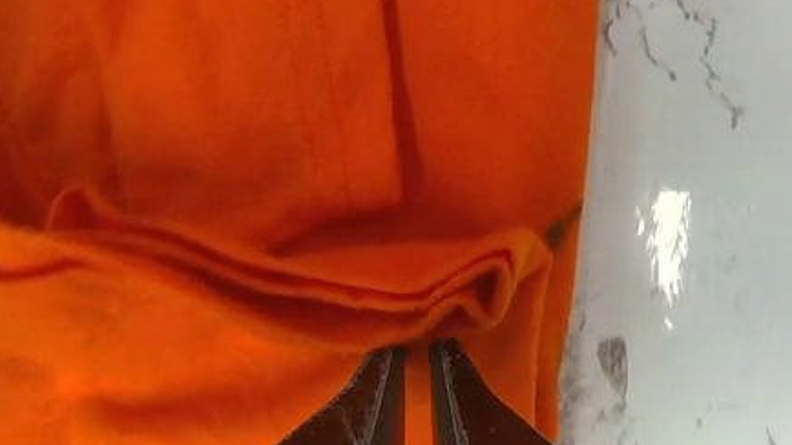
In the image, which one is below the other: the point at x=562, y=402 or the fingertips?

The point at x=562, y=402.

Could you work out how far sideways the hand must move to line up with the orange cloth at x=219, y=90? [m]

Left 0.042m.

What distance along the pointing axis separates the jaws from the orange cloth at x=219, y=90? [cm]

4.4cm.

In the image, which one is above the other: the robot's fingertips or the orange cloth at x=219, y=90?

The orange cloth at x=219, y=90.

